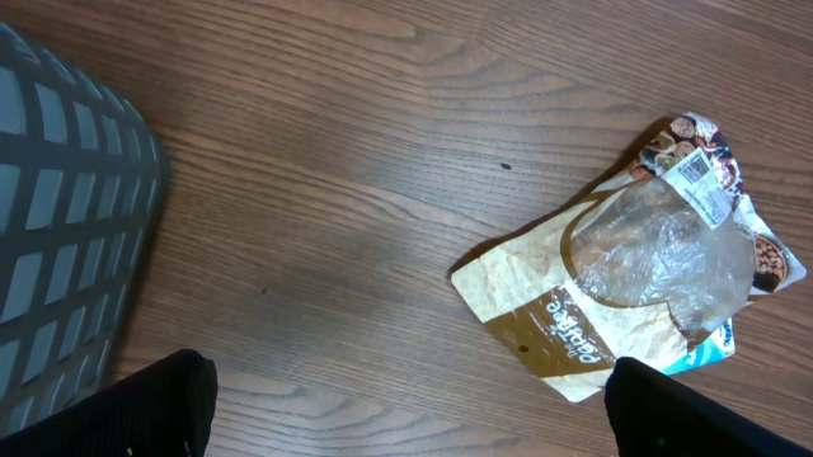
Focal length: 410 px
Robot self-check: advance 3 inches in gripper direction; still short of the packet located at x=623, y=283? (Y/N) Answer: Y
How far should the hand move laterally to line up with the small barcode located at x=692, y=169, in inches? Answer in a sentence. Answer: The sideways correction needed to align the end effector with the small barcode located at x=692, y=169 is 7.9 inches right.
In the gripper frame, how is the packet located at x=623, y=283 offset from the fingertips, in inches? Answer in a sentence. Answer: The hand-frame displacement from the fingertips to the packet located at x=623, y=283 is 5.8 inches right, 3.3 inches down and 6.5 inches forward.
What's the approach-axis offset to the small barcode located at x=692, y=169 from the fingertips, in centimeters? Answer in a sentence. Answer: Ignoring sideways offset, the small barcode located at x=692, y=169 is ahead of the fingertips along the gripper's axis by 20.7 centimeters.
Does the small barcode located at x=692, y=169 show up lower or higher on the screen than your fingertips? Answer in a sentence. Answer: In the 2D image, the small barcode located at x=692, y=169 appears higher than the fingertips.
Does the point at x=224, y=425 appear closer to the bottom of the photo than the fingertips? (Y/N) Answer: Y.
